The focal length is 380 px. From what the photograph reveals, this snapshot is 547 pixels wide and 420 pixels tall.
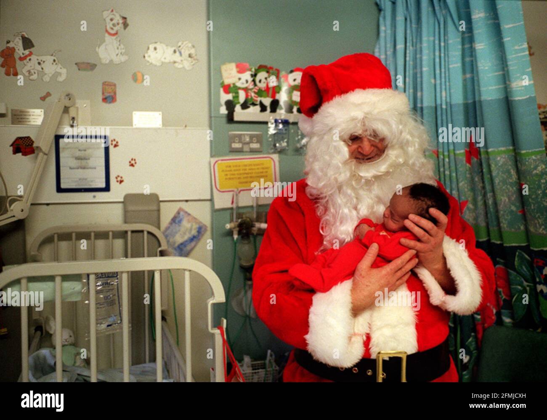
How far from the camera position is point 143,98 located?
5.17ft

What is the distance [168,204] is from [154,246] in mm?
205

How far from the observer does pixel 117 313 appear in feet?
4.02

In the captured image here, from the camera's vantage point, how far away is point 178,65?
1.58m

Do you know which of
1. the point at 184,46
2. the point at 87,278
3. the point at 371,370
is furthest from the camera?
the point at 184,46

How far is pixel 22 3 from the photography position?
4.30 ft

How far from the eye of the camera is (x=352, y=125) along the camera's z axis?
1.10m

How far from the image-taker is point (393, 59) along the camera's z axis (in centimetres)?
163

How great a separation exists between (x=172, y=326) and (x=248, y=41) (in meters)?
1.25

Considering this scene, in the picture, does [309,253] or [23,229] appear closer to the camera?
[309,253]

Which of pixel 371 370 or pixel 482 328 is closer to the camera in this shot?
pixel 371 370

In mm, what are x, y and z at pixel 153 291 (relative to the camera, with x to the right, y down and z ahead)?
(-484, 331, 1542)

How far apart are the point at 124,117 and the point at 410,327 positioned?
132 cm

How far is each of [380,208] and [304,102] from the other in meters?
0.43

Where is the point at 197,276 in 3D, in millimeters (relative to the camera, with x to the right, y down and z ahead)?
(-327, 284, 1637)

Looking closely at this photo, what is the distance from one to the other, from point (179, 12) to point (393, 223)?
1239 mm

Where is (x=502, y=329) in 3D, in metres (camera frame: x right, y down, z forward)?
(0.77, 0.40, 1.29)

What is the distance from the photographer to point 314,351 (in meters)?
0.93

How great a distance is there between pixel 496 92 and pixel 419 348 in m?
0.93

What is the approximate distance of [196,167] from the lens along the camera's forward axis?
1.64 m

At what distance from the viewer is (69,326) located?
1.50m

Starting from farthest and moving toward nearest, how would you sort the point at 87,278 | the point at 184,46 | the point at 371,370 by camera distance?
1. the point at 184,46
2. the point at 87,278
3. the point at 371,370

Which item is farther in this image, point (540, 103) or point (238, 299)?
point (238, 299)
